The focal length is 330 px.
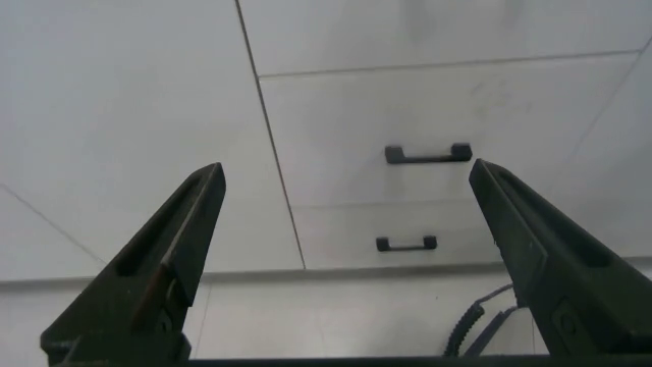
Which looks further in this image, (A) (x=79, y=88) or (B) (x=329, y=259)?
(B) (x=329, y=259)

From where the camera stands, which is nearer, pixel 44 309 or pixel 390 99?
pixel 390 99

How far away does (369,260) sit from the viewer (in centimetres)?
62.3

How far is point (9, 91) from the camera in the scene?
33.4 cm

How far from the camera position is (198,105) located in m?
0.35

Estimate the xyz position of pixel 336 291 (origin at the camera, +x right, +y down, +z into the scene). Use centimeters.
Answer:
(2.3, 23.5, 75.4)

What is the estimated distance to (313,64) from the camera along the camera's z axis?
0.32 meters

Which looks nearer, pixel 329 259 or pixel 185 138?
pixel 185 138

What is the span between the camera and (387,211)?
502 millimetres

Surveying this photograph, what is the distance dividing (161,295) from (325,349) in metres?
0.68

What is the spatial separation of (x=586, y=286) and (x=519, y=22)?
11.74 inches

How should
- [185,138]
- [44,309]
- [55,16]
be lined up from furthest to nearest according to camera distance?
1. [44,309]
2. [185,138]
3. [55,16]

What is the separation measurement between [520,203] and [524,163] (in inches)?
14.89

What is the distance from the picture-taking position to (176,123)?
37.0 centimetres

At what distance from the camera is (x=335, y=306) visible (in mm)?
734

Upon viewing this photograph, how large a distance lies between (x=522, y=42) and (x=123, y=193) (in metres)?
0.51

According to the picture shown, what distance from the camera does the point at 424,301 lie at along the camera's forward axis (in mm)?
724

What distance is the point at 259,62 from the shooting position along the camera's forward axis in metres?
0.32

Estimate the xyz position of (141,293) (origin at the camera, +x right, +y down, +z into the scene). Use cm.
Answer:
(-4.1, 2.4, 7.3)

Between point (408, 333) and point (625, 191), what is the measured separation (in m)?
0.45

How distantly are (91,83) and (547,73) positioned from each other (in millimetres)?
458

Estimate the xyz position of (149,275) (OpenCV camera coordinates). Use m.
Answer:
(-0.042, 0.021, 0.078)

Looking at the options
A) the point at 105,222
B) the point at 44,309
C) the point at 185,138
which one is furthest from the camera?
the point at 44,309
